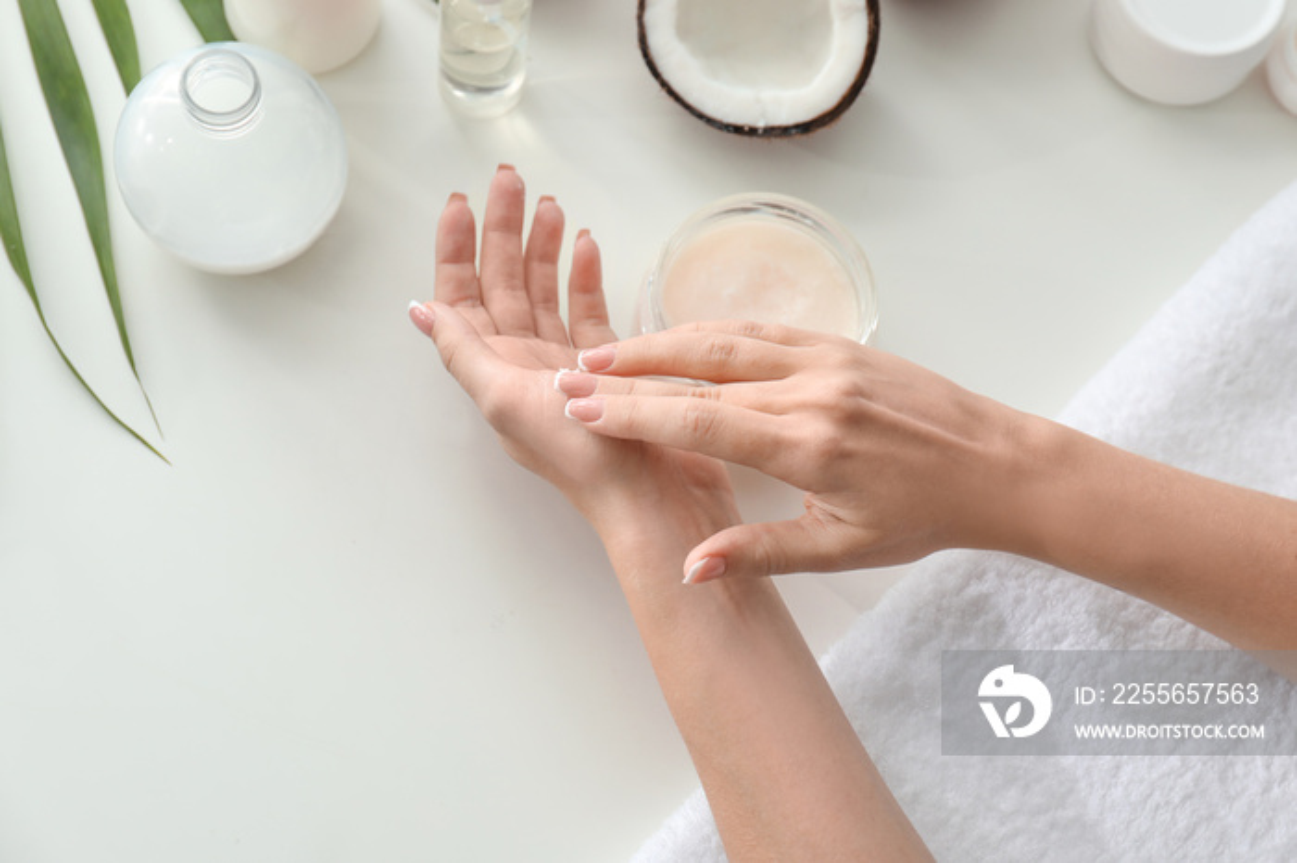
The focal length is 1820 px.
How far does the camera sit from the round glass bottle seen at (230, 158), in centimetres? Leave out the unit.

70

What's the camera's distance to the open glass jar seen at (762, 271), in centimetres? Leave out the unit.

75

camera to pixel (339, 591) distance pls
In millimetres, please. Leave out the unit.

725

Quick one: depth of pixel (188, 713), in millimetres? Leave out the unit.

712

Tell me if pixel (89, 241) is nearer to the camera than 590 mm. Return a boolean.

false

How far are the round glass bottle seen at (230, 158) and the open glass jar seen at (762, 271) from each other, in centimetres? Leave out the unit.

22

